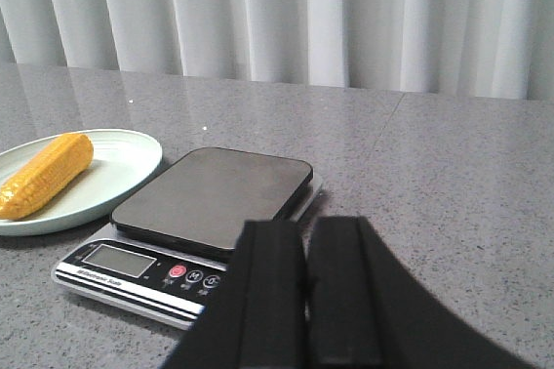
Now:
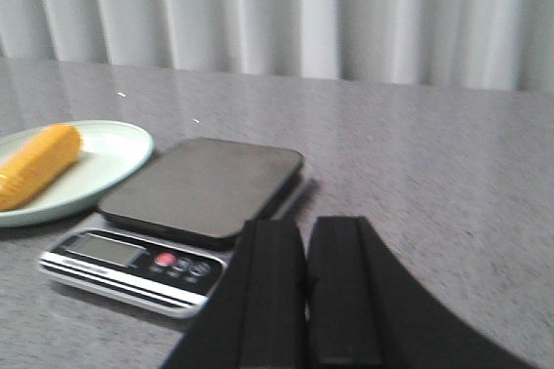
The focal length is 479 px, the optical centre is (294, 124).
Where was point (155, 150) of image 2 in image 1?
[165, 159]
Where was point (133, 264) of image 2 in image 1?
[146, 275]
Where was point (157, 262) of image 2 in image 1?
[169, 273]
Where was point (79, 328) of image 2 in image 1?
[93, 340]
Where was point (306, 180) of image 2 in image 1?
[315, 190]
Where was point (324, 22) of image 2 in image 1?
[332, 31]
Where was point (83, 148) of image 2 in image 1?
[94, 157]
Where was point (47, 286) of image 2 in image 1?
[62, 297]
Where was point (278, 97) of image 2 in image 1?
[286, 105]
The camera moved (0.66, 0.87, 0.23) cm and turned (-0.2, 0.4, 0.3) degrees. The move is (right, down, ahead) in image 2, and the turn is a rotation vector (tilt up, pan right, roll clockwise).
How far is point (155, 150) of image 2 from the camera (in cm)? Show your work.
Same point in image 1: (165, 159)
Lens distortion: small
With the camera's turn undone = (165, 159) rotated by (0.2, -0.4, -0.3) degrees = (162, 158)
Disparity in y = 158 − 150 = 8 px, too small to triangulate
Depth ≈ 55.4 cm
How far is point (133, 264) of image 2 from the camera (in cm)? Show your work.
Same point in image 1: (146, 275)
Lens distortion: small
With the camera's turn undone = (146, 275) rotated by (0.2, -0.4, -0.3) degrees = (143, 274)
Disparity in x = 143 − 133 = 10 px
Pixels from centre = 143 − 294 = -151 px
Depth = (focal length × move right − pixels from centre × move ahead) ÷ disparity = (479 × 0.66 − (-151) × 0.23) ÷ 10 = (316.14 − (-34.73)) ÷ 10 = 350.87 ÷ 10 = 35.1 cm
